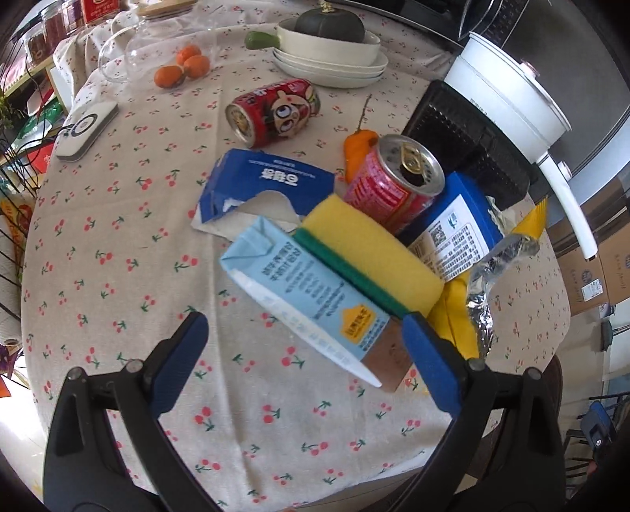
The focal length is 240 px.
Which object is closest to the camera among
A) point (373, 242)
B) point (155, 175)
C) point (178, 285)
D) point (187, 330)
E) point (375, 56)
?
point (187, 330)

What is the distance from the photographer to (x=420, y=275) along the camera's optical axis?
12.2cm

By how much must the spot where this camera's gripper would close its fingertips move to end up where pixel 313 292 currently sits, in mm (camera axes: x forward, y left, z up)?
(-10, -5, 12)

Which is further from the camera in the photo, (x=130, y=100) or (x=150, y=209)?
(x=130, y=100)

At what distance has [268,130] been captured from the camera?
0.627 feet

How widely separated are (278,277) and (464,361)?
0.309 feet

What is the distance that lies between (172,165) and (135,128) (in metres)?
0.093

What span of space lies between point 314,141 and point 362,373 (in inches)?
8.42

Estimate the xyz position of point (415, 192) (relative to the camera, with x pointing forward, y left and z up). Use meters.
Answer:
(0.119, -0.060, 0.030)

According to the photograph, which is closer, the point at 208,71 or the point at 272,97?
the point at 272,97

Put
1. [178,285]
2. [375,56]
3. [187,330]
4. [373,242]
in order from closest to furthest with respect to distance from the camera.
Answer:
1. [187,330]
2. [373,242]
3. [178,285]
4. [375,56]

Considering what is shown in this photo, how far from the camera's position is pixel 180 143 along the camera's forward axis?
7.92 inches

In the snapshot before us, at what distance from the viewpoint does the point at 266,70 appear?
27.5 cm

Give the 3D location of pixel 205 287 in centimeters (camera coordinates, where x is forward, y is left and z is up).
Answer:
(15.7, 6.9, -2.7)

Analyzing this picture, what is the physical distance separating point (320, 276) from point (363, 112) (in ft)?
0.776

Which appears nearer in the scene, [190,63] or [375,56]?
[190,63]

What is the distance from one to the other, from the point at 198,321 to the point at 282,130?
179 millimetres

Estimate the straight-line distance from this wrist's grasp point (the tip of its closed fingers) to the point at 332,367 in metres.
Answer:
0.056

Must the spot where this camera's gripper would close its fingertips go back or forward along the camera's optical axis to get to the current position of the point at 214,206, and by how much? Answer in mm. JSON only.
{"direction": "forward", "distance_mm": 35}

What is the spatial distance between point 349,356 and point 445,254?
85 millimetres

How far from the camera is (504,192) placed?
0.428ft

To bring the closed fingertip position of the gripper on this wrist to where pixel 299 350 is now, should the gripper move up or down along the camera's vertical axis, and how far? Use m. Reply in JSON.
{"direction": "down", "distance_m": 0.034}

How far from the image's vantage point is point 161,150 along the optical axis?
7.64 inches

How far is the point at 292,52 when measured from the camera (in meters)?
0.243

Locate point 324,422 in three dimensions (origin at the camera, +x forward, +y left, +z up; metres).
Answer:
(0.134, -0.014, -0.119)

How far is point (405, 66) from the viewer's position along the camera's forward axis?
36.5 centimetres

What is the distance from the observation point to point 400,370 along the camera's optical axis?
0.114 meters
